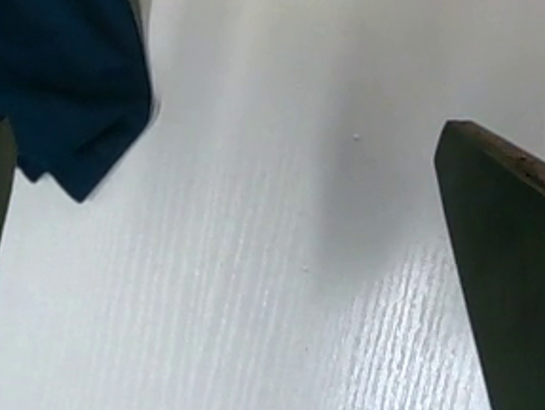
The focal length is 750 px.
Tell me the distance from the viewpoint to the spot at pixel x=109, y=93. 31.3 cm
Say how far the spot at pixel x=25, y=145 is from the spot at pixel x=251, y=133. 9.5 cm
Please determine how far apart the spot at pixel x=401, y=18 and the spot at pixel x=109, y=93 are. 12.4 cm
